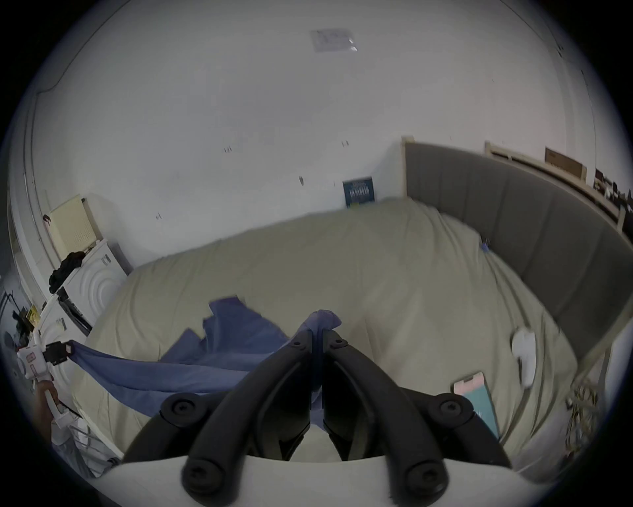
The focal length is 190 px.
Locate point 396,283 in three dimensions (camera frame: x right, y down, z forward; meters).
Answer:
(0.210, 0.078, 0.462)

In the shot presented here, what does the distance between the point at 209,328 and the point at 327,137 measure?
3.220 feet

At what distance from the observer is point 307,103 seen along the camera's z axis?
2.428ft

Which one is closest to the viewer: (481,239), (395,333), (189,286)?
(395,333)

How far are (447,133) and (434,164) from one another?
0.57 metres

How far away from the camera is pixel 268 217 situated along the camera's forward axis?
1056 millimetres

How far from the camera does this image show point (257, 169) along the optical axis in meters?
0.90

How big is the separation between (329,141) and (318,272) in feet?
2.32

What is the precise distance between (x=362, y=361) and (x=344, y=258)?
53.5 centimetres

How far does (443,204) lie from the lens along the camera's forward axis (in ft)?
2.11

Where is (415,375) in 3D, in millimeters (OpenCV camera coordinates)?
(185, 228, 271)

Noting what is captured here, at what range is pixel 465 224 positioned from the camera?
532 millimetres

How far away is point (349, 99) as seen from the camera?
0.74m

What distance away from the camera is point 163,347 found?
411 millimetres

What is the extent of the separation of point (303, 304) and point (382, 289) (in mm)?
209

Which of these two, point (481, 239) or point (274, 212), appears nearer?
point (481, 239)

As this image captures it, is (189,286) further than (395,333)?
Yes

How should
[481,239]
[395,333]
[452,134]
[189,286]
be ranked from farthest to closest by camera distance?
[452,134] > [189,286] > [481,239] > [395,333]

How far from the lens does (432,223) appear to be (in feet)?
2.03

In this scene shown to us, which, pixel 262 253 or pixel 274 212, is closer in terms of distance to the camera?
pixel 262 253

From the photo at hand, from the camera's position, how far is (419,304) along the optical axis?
0.39m

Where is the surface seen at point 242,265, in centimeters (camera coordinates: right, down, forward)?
(-29.2, 4.8, 70.4)

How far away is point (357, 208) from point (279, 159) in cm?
48.6
